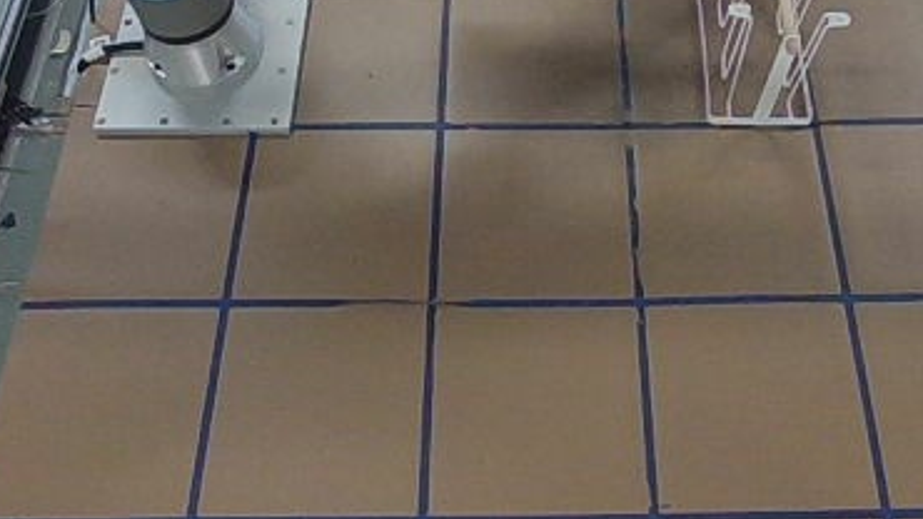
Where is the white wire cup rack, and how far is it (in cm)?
(759, 43), 123.2 cm
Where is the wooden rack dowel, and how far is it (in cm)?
(787, 11), 104.7 cm
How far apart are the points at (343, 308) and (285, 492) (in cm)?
20.8
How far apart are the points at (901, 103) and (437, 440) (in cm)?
71.9
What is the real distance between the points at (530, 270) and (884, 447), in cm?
42.8
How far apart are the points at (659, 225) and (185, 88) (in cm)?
62.9
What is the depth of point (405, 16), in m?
1.271
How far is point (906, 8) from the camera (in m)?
1.263
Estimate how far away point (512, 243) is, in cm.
109.8
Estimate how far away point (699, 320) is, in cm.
104.8
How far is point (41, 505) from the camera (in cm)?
95.4
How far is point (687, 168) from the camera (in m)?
1.149
